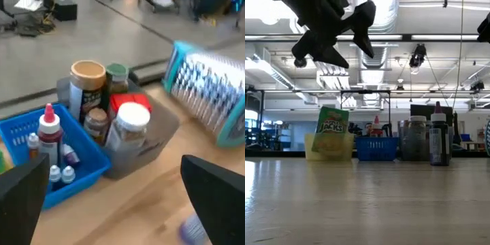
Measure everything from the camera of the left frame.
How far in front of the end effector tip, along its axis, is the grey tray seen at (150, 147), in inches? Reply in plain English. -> Looking down the gripper's axis, the fingertips are behind the grey tray seen at (150, 147) by 8.1 in.
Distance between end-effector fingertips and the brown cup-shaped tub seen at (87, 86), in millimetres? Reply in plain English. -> The distance from the fingertips to the brown cup-shaped tub seen at (87, 86) is 266 mm.
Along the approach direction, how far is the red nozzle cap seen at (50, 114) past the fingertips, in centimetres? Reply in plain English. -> For the fingertips to be even with the red nozzle cap seen at (50, 114), the arm must advance 17.7 cm.
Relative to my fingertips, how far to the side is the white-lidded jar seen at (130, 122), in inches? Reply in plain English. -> The left-right offset of the white-lidded jar seen at (130, 122) with respect to the end effector is 1.3 in to the right.
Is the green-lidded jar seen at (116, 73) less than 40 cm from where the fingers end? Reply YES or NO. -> YES
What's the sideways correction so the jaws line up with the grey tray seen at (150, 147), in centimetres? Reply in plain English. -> The side-to-side move that centers the gripper on the grey tray seen at (150, 147) is 7.0 cm to the right.
